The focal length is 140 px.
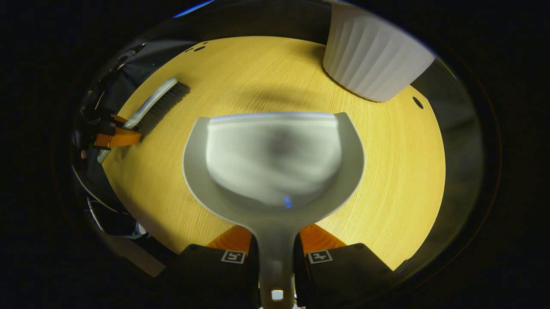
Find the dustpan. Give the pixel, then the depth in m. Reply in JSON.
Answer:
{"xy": [275, 159], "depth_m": 0.173}

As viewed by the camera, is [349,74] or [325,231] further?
[349,74]

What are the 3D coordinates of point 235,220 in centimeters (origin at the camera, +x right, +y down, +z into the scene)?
(-3.8, 6.8, 11.5)

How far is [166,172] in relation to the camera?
186mm

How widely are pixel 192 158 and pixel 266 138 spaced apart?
10.1 cm

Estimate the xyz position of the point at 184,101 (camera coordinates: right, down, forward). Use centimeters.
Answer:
(-20.1, -14.2, 22.9)

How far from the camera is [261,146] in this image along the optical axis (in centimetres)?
17.7

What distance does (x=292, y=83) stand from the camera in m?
0.232

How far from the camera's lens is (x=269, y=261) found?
0.249ft

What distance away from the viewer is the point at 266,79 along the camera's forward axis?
237 millimetres

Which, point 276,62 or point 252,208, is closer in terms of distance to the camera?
point 252,208

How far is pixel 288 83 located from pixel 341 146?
17.1cm

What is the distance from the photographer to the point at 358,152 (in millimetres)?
143

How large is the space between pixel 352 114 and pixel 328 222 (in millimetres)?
210

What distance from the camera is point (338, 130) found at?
0.575 feet

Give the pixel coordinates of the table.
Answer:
(399, 180)

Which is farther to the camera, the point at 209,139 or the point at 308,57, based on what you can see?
the point at 308,57

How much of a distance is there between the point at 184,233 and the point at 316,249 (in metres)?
0.209

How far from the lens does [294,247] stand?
3.31 inches
